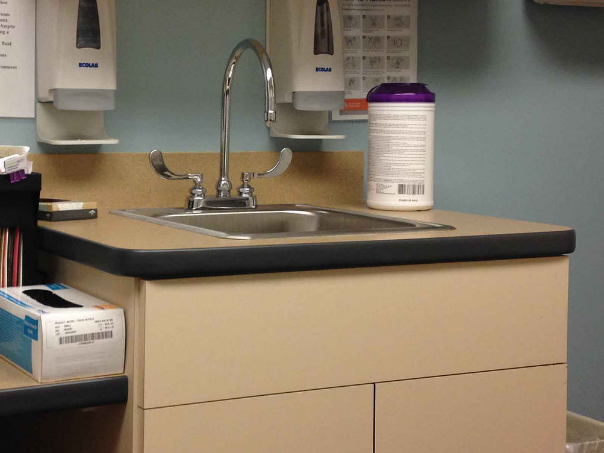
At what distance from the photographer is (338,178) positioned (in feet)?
7.41

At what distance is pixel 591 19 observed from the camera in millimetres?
2637

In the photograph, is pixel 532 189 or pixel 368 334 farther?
pixel 532 189

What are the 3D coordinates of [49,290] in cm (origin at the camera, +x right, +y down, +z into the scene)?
(-40, 10, 150)

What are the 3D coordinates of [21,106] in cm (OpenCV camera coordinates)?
(-55, -24, 186)

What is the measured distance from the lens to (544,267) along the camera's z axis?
1.75 m

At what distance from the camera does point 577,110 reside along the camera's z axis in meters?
2.64

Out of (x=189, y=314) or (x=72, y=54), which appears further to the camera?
(x=72, y=54)

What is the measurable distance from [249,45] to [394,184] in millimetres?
416

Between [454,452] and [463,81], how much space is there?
107cm

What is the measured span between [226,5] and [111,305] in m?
0.89

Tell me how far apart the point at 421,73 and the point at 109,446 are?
4.20 ft

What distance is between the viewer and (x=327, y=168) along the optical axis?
224 centimetres

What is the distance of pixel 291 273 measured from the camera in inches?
58.2

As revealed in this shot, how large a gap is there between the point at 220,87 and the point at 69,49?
391 millimetres

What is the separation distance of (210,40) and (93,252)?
78 cm

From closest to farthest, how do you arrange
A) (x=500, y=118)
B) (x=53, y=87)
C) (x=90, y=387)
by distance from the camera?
(x=90, y=387)
(x=53, y=87)
(x=500, y=118)

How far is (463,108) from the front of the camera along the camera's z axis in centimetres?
245

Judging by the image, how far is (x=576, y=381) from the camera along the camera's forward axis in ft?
8.83

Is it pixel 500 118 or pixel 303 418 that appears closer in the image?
pixel 303 418

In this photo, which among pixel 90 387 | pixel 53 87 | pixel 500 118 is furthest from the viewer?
pixel 500 118

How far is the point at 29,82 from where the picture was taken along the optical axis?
73.5 inches

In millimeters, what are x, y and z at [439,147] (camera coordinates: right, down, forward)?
(333, -194, 2421)
